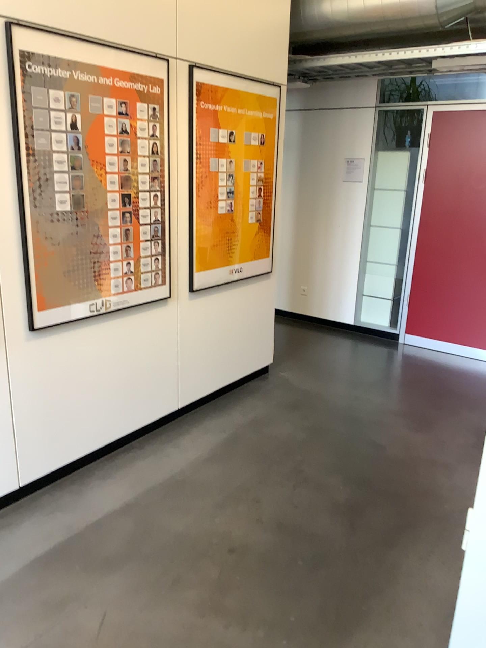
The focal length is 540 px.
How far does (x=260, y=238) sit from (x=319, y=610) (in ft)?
8.09

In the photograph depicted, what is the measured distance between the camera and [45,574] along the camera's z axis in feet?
7.09

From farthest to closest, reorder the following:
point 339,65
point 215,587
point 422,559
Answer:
point 339,65
point 422,559
point 215,587

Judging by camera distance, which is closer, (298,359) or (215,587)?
(215,587)

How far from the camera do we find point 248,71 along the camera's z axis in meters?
3.40

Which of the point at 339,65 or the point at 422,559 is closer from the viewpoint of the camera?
the point at 422,559

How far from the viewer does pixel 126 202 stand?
2799mm

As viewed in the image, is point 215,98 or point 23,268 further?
point 215,98

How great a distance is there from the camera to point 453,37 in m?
3.82

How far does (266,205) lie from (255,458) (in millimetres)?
1741

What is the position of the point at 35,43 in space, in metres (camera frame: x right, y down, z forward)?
(-0.87, -1.15, 2.26)

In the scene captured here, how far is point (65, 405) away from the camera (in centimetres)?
275

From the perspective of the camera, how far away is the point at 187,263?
131 inches

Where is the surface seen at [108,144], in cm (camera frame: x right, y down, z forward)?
(-65, -85, 264)

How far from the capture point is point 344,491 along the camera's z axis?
2.78m

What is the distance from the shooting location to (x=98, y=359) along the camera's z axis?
113 inches

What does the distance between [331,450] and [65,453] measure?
1499mm

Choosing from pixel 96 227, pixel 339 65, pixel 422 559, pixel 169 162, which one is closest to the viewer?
pixel 422 559

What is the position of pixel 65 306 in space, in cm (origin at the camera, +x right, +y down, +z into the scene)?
(-86, -5, 261)

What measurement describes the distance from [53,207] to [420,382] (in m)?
3.08

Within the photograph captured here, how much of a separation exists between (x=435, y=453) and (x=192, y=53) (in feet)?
8.84

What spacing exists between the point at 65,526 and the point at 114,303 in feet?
3.64

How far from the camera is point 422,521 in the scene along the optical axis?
257 cm
